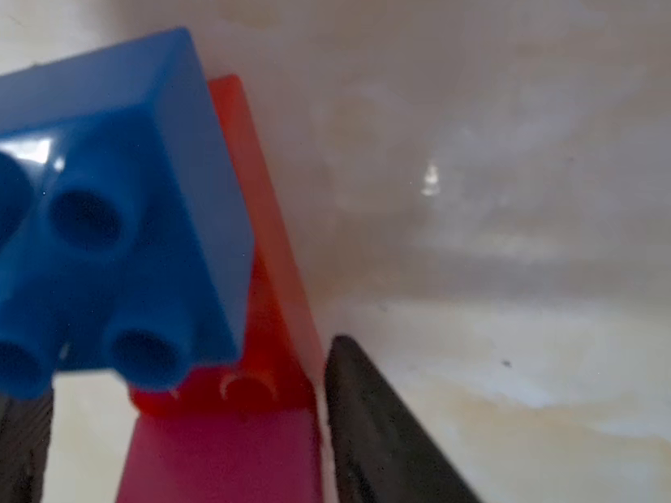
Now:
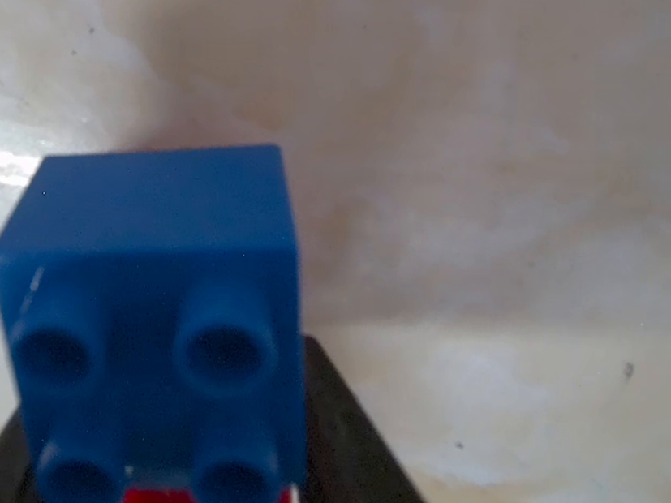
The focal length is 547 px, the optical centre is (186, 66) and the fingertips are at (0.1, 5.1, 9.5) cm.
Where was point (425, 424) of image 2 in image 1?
[465, 341]
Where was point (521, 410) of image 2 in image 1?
[575, 325]
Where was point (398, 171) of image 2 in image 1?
[404, 64]
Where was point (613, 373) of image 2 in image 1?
out of view
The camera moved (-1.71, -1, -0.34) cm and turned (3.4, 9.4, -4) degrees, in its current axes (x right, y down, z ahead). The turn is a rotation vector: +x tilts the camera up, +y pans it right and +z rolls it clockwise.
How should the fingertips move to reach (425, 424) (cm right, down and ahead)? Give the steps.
Same point in image 1: (465, 341)
Lens distortion: small
With the camera's turn undone = (465, 341) rotated by (-3.4, -9.4, 4) degrees = (347, 379)
Shift in x = 347 - 425 = -78 px
Pixels from centre = 347 - 186 = 161 px
Depth = (focal length * move right - pixels from centre * move ahead) / shift = (547 * (-1.71) - 161 * (-0.34)) / (-78) = (-935.37 - (-54.74)) / (-78) = -880.63 / (-78) = 11.3 cm
Right of the camera ~ 5.0 cm
Down from the camera ~ 6.9 cm
Offset = (right, down, depth) - fingertips = (5.0, 6.9, 11.3) - (0.1, 5.1, 9.5) = (4.9, 1.8, 1.8) cm
Between the fingers? no
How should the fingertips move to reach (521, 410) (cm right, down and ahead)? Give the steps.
Same point in image 1: (575, 325)
Lens distortion: small
With the camera's turn undone = (575, 325) rotated by (-3.4, -9.4, 4) degrees = (444, 362)
Shift in x = 444 - 521 = -77 px
Pixels from centre = 444 - 186 = 258 px
Depth = (focal length * move right - pixels from centre * move ahead) / shift = (547 * (-1.71) - 258 * (-0.34)) / (-77) = (-935.37 - (-87.72)) / (-77) = -847.65 / (-77) = 11.0 cm
Right of the camera ~ 6.8 cm
Down from the camera ~ 6.5 cm
Offset = (right, down, depth) - fingertips = (6.8, 6.5, 11.0) - (0.1, 5.1, 9.5) = (6.7, 1.4, 1.5) cm
Between the fingers? no
